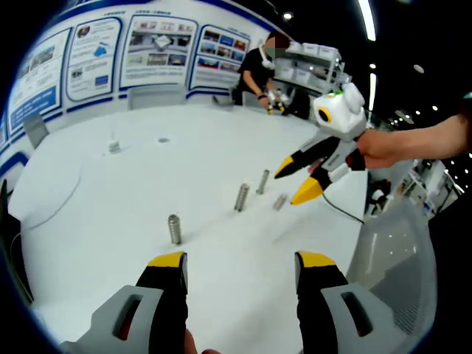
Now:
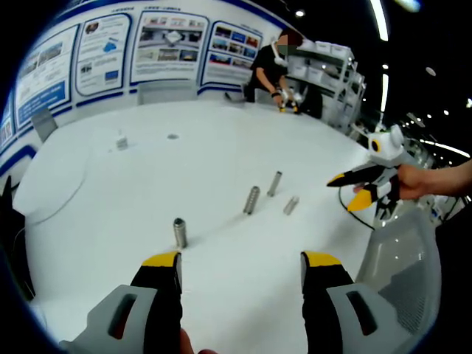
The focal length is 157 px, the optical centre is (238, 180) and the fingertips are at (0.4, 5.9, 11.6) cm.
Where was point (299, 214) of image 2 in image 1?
[288, 210]
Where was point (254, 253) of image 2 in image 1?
[247, 249]
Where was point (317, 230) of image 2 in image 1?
[307, 226]
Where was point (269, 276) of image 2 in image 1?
[263, 272]
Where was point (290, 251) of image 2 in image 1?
[281, 248]
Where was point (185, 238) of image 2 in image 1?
[179, 235]
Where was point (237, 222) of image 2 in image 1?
[228, 219]
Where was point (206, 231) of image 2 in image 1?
[199, 228]
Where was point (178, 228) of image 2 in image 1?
[173, 225]
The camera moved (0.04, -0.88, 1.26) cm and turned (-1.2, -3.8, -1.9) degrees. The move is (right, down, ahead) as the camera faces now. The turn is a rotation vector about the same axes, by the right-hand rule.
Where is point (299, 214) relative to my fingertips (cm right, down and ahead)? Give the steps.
Match in image 1: (288, 210)
Lens distortion: small
Without the rotation = (288, 210) rotated by (1.2, 3.8, 1.9) degrees = (299, 209)
Parallax in y = 209 − 214 = -5 px, too small to triangulate
Depth ≈ 29.9 cm
Right of the camera ≈ 12.3 cm
Down from the camera ≈ 7.0 cm
Offset = (right, down, depth) − fingertips = (12.3, 7.0, 29.9) − (0.4, 5.9, 11.6) = (11.9, 1.1, 18.3) cm
If I closed now, would that point be between the fingertips? no
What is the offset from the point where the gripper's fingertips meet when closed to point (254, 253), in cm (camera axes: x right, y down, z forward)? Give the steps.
Match in image 1: (247, 249)
Lens distortion: small
Without the rotation = (247, 249) rotated by (1.2, 3.8, 1.9) degrees = (255, 246)
Parallax in y = 246 − 253 = -7 px, too small to triangulate
Depth ≈ 21.6 cm
Right of the camera ≈ 2.4 cm
Down from the camera ≈ 10.9 cm
Offset = (right, down, depth) − fingertips = (2.4, 10.9, 21.6) − (0.4, 5.9, 11.6) = (2.0, 5.0, 10.0) cm
If I closed now, would that point be between the fingertips? no
